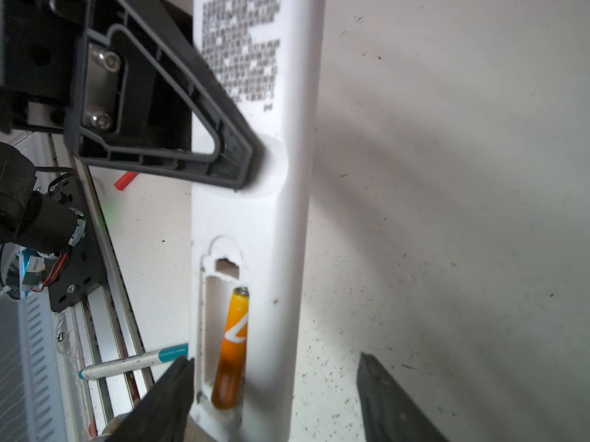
<question>Give the range difference of the battery @ [233, 343] relative to the spot at pixel [278, 11]. Use inches.</question>
<answer>The camera's distance to the battery @ [233, 343] is greater than its distance to the spot at pixel [278, 11] by 0.8in.</answer>
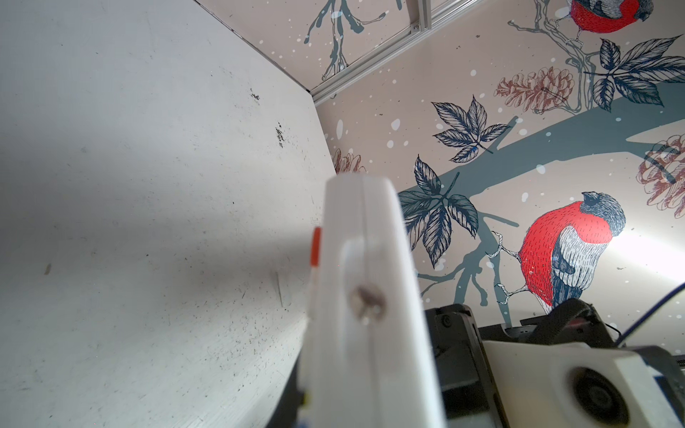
<question>Give the range difference of the spot at pixel [352, 103] relative to the spot at pixel [360, 15]. Use inches.</question>
<answer>The camera's distance to the spot at pixel [352, 103] is greater than its distance to the spot at pixel [360, 15] by 7.8in.</answer>
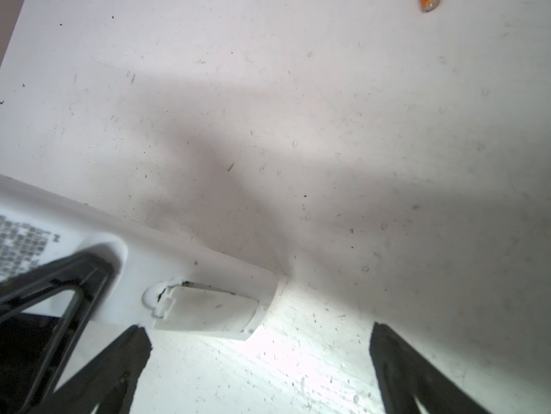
<question>Give the range difference of the spot at pixel [69, 101] relative to the remote control @ [180, 265]. Use inches.</question>
<answer>The camera's distance to the spot at pixel [69, 101] is greater than its distance to the remote control @ [180, 265] by 5.8in.</answer>
